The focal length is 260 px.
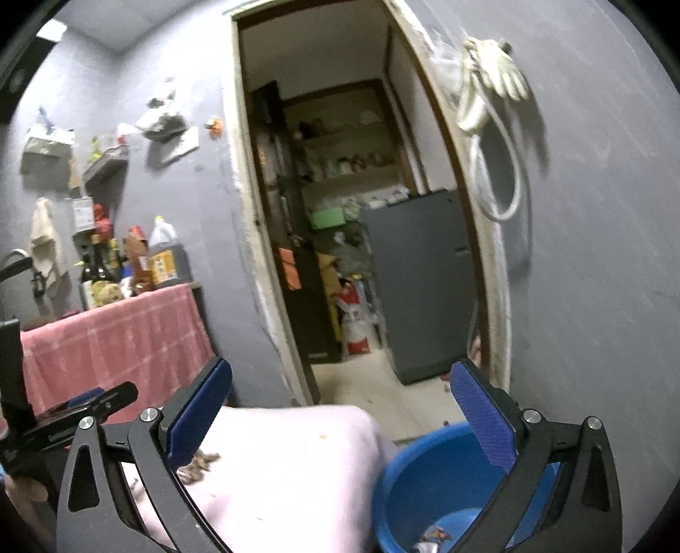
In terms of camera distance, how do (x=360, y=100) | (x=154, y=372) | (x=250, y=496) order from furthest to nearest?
1. (x=360, y=100)
2. (x=154, y=372)
3. (x=250, y=496)

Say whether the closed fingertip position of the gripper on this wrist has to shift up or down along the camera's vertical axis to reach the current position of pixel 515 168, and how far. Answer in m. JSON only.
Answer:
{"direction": "up", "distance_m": 0.352}

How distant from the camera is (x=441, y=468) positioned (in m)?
0.34

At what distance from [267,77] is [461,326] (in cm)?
209.0

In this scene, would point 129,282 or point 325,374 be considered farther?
point 325,374

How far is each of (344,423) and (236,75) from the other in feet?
3.67

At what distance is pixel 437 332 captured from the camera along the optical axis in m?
1.13

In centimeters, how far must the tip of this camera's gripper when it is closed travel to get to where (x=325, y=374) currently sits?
150.4

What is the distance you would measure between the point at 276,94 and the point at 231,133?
3.667ft

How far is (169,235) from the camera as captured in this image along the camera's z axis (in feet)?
2.38

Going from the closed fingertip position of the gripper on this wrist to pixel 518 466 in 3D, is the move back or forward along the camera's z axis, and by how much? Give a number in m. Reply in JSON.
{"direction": "back", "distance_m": 0.087}

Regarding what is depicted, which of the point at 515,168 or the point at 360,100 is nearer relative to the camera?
the point at 515,168

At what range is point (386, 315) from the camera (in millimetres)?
1126

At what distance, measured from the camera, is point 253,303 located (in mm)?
791

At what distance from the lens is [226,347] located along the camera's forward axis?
81.4cm

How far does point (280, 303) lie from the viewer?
0.82 metres

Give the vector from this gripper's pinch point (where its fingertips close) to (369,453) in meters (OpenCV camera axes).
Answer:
(0.040, 0.179, 0.150)

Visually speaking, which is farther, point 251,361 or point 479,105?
point 251,361

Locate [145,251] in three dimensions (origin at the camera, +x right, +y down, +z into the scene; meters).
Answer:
(-0.653, -0.109, 0.713)

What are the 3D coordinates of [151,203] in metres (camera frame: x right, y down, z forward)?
(-0.697, -0.299, 0.763)

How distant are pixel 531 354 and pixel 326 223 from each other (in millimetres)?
1509

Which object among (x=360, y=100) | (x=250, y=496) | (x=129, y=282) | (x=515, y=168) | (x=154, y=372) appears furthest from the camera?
(x=360, y=100)

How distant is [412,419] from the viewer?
0.94 metres

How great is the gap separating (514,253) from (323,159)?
5.505 ft

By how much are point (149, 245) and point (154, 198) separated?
0.19m

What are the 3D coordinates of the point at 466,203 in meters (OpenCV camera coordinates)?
(0.428, -0.262, 0.760)

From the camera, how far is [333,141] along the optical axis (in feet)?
6.24
